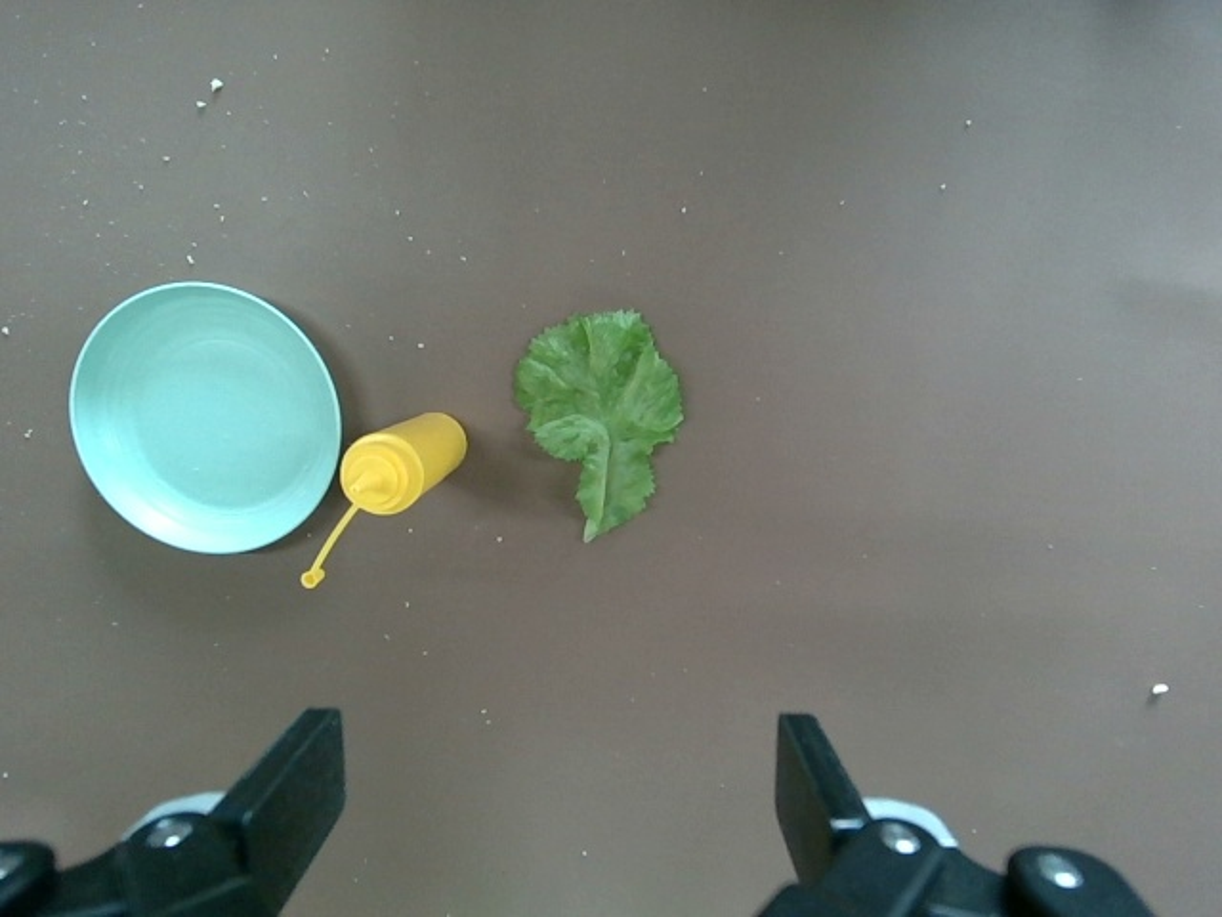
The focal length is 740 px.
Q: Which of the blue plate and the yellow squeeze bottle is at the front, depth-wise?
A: the yellow squeeze bottle
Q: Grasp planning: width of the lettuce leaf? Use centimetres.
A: 11.1 cm
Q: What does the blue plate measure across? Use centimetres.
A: 19.6 cm
